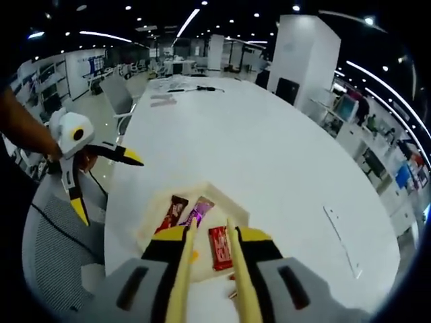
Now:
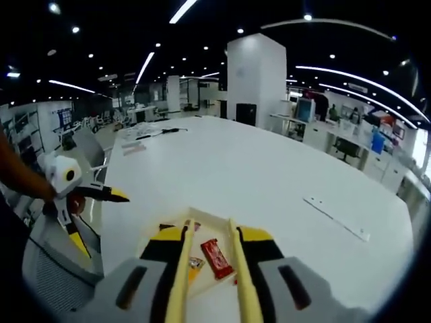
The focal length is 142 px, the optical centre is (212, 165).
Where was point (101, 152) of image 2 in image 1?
[129, 99]
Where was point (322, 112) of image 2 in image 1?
[361, 116]
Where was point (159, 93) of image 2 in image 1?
[200, 49]
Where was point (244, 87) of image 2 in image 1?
[291, 63]
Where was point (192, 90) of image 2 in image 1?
[236, 52]
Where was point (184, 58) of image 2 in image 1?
[231, 20]
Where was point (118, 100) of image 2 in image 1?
[155, 50]
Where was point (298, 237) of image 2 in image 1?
[303, 249]
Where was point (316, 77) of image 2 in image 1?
[364, 80]
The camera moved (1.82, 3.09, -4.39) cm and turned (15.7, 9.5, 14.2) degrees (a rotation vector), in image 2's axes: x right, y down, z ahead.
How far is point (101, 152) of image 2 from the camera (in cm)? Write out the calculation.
Match in image 1: (129, 99)
Lens distortion: too large to triangulate
Depth ≈ 119.6 cm
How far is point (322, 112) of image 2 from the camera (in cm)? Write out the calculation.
Match in image 1: (361, 116)
Lens distortion: too large to triangulate
Depth ≈ 283.9 cm
